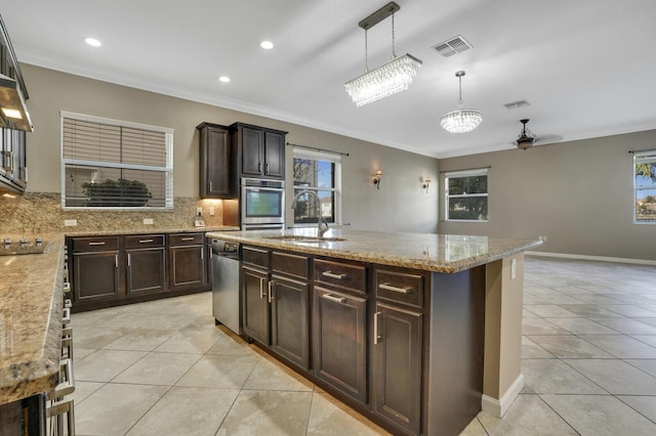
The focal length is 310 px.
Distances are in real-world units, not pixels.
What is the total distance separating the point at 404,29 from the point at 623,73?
10.3 ft

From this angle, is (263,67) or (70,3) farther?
(263,67)

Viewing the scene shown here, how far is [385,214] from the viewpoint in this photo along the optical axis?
7.70 m

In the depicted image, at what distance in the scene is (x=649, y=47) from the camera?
3.32m

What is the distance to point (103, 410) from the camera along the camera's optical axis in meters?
1.76

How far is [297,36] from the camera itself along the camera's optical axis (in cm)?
314

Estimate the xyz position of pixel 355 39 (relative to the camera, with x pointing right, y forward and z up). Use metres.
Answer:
(0.28, 3.19, 1.84)

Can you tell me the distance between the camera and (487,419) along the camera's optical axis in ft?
5.64

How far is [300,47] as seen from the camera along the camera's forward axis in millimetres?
3361

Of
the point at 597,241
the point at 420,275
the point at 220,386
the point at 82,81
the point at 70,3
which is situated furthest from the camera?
the point at 597,241

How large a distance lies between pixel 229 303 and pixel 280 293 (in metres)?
0.89

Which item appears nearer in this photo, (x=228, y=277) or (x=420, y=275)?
(x=420, y=275)

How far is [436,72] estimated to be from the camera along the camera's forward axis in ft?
12.9

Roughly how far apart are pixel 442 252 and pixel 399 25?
2.42 meters

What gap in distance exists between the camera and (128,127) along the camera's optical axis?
415 cm

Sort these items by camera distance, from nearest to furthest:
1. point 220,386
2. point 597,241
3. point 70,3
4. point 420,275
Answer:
point 420,275 → point 220,386 → point 70,3 → point 597,241

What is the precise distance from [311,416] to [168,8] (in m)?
3.38

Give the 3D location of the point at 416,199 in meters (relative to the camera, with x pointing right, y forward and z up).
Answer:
(2.47, 8.62, 0.53)

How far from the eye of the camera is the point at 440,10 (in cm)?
272

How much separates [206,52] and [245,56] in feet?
1.39

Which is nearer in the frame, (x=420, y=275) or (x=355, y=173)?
(x=420, y=275)

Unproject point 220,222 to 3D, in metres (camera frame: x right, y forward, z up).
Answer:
(-1.68, 4.86, -0.07)

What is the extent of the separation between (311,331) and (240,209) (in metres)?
2.93
